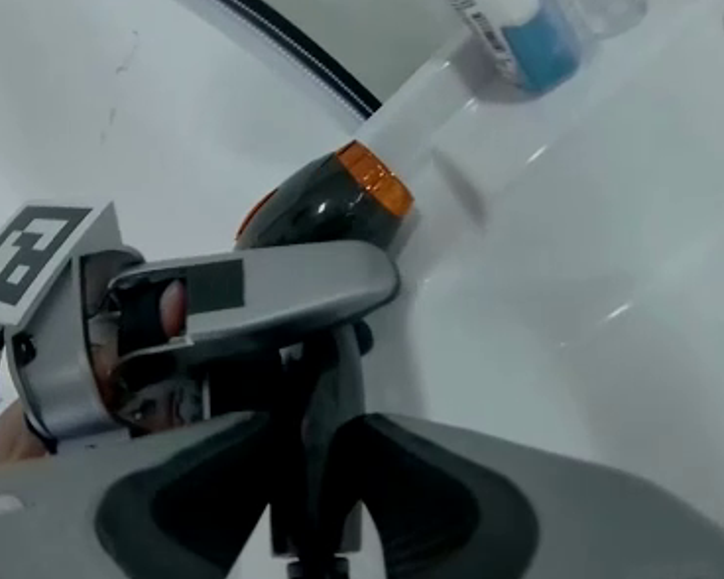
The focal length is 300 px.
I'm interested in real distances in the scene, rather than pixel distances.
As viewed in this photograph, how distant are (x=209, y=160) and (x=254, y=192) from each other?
0.052 m

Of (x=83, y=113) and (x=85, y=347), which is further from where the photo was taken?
(x=83, y=113)

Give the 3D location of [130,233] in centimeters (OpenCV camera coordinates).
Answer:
(-26.7, -6.4, 27.7)

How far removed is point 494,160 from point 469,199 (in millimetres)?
29

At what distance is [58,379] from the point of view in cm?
6.0

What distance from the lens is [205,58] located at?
172 mm

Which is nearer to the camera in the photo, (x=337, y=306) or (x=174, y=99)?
(x=337, y=306)

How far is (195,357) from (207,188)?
22.0cm

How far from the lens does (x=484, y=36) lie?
13.0 centimetres

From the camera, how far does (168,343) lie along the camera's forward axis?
0.301 feet

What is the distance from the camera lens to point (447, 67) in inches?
7.27

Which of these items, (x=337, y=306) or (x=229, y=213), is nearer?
(x=337, y=306)

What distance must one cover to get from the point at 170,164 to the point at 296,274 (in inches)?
8.96

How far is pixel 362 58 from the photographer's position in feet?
1.039

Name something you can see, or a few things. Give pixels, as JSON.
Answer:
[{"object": "handle", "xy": [311, 422]}]

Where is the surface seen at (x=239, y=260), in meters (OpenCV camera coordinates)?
(-0.045, -0.010, 0.103)

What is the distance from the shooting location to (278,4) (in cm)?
25.9

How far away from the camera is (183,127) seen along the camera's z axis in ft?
0.682
